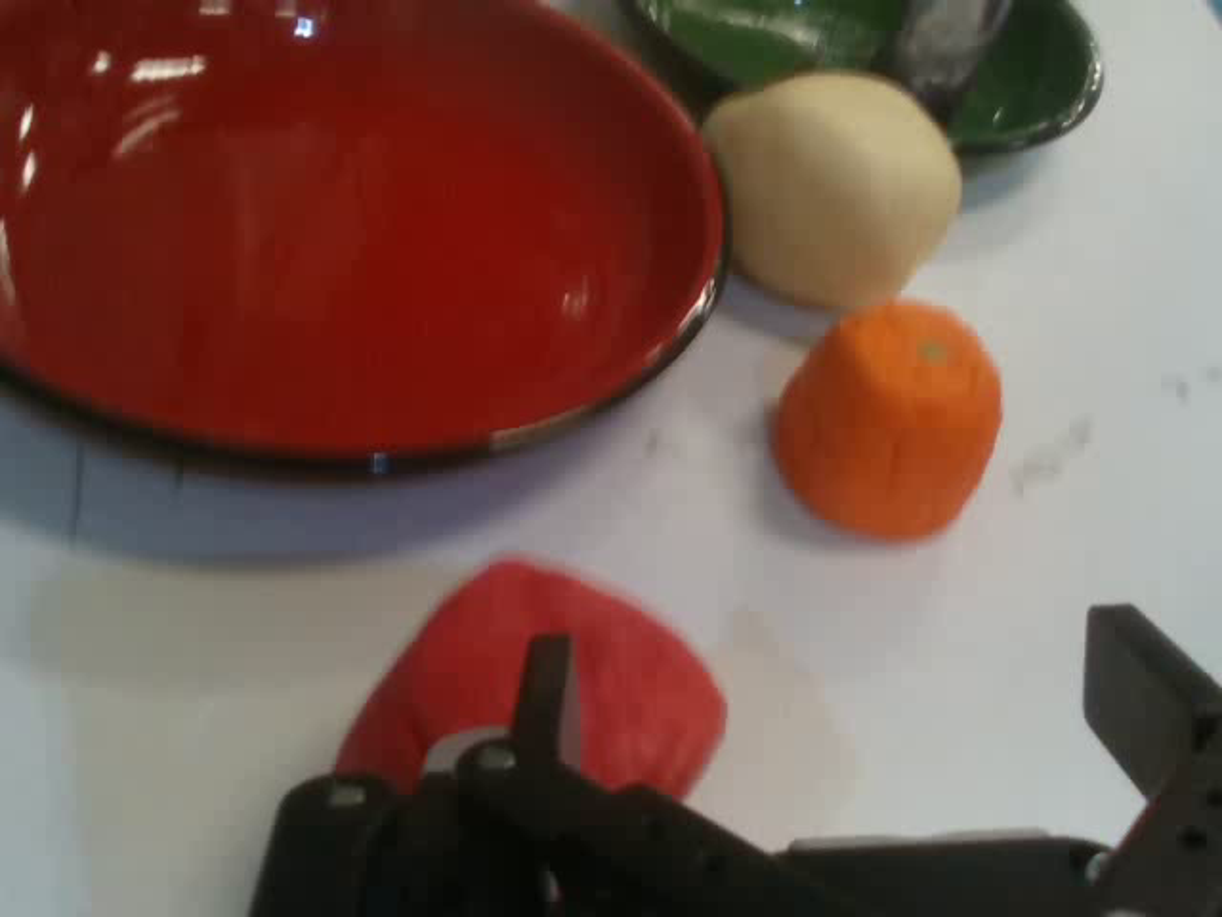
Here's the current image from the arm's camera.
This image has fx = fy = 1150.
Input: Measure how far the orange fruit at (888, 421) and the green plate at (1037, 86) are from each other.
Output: About 27.5 cm
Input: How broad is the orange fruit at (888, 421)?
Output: About 5.7 cm
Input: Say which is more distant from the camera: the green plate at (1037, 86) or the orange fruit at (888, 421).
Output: The green plate
